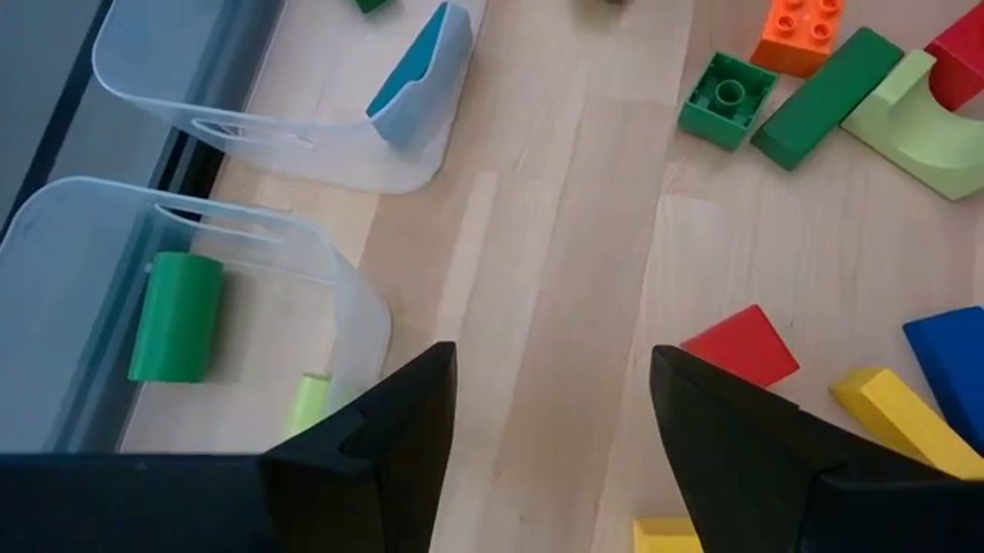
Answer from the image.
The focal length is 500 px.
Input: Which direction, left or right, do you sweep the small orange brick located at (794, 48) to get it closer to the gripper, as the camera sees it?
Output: Left
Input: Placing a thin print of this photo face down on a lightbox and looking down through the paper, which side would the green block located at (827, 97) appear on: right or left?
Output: Left
